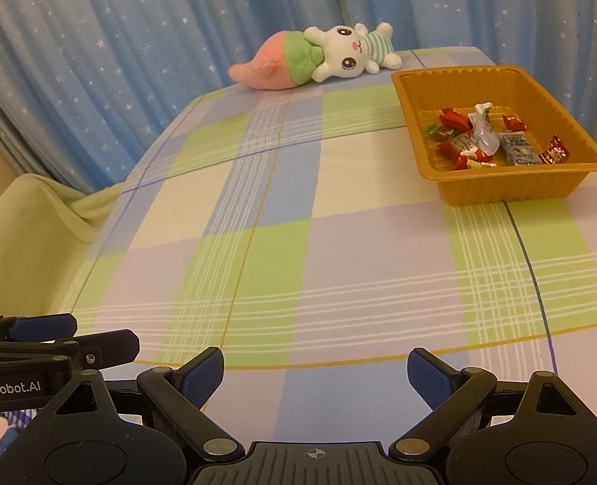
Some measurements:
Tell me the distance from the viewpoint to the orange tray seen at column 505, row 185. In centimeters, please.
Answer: About 27.2 centimeters.
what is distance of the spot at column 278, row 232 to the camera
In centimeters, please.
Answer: Estimated at 37.7 centimeters.
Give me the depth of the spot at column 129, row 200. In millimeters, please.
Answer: Looks like 573 millimeters.
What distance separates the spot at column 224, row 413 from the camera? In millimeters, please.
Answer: 248 millimeters from the camera.
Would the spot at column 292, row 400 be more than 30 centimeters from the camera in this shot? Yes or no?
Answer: No
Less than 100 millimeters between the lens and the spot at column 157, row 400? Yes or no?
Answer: Yes
